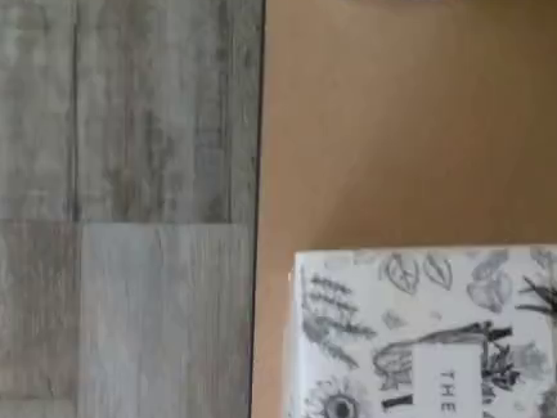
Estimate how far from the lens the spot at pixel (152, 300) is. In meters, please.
about 0.425 m
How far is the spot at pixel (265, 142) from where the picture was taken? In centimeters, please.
about 36.1 cm
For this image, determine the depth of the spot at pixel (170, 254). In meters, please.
about 0.428 m
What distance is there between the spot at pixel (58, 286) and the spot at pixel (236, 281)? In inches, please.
about 3.8 in
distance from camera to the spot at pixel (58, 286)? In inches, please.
about 16.7 in
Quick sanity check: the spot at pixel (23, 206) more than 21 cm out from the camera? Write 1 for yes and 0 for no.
1
